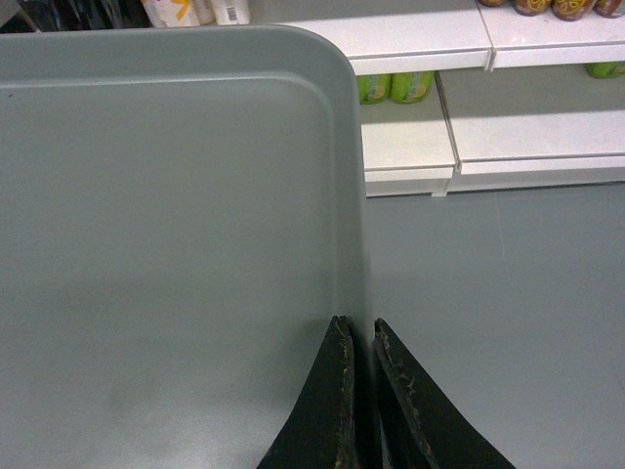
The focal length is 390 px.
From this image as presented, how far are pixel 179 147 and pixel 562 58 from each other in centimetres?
80.5

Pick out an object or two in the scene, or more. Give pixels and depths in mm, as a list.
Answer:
- tray (167, 245): 121 mm

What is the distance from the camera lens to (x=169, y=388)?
0.330 feet

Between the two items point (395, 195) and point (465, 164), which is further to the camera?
point (395, 195)

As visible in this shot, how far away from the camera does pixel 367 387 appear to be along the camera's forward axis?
0.285ft

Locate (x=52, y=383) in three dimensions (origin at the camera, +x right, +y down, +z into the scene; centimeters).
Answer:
(-7.0, 3.7, 10.2)

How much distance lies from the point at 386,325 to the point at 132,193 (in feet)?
0.31

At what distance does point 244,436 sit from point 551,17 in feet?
2.96

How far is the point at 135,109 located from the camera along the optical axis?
5.68 inches

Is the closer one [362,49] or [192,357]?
[192,357]

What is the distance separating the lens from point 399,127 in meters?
0.95

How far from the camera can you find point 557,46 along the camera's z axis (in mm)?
689

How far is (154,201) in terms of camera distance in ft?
0.42

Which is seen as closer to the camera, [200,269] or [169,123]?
[200,269]

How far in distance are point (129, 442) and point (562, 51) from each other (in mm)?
861

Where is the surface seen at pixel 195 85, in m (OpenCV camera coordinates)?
(-0.045, -0.057, 0.142)

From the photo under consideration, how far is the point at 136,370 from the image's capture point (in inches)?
4.05

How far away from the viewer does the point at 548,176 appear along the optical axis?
3.107ft
